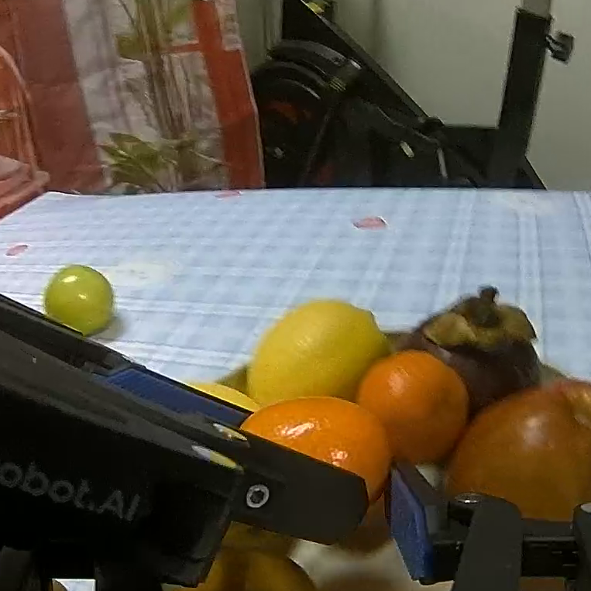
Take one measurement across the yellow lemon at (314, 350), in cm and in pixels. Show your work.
True size ≈ 5.4 cm
Edge pixels: (252, 356), (388, 345)
Apparent size = √((388 − 252)² + (356 − 345)²) = 136 px
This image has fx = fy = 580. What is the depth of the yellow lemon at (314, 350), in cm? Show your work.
Distance from the camera = focal length × true size / apparent size = 580 × 5.4 / 136 = 23.0 cm
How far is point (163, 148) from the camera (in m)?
1.128
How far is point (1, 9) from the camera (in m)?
0.797
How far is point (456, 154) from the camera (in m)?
1.050
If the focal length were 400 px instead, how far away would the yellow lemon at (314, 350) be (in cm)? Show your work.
Distance from the camera = focal length × true size / apparent size = 400 × 5.4 / 136 = 15.9 cm
